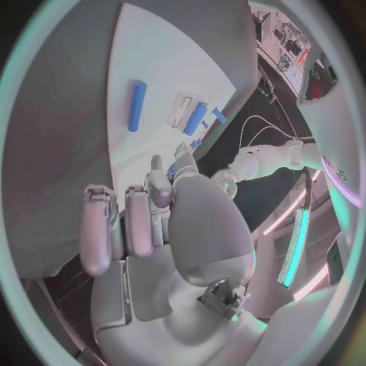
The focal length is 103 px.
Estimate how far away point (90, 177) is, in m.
0.13
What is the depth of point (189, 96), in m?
0.14
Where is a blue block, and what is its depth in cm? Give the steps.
Pixel: (195, 117)
Edges: (186, 133), (204, 103)
Span in pixels = √((204 − 186)² + (133 − 103)²) = 35 px
True span ≈ 6.3 cm
Distance from the camera = focal length × true span / span in pixels = 103 × 6.3 / 35 = 18.5 cm
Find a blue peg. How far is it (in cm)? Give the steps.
Pixel: (137, 103)
Edges: (133, 132), (140, 81)
Span in pixels = √((140 − 133)² + (132 − 81)²) = 51 px
True span ≈ 4.9 cm
Distance from the camera = focal length × true span / span in pixels = 103 × 4.9 / 51 = 9.9 cm
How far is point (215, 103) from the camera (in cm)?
25.1
